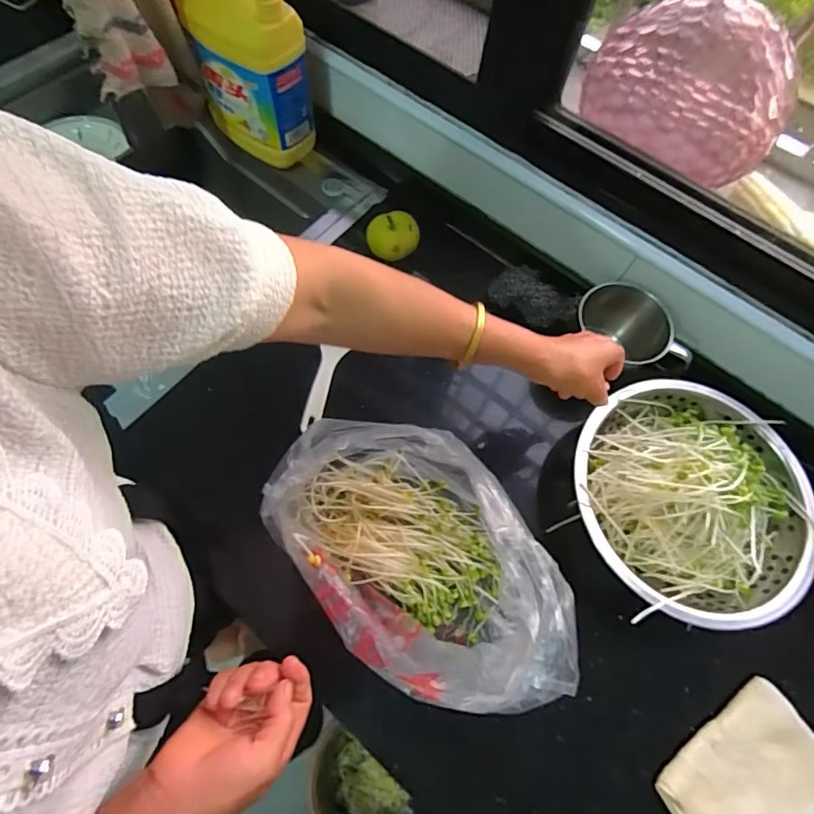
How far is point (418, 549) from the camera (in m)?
0.444
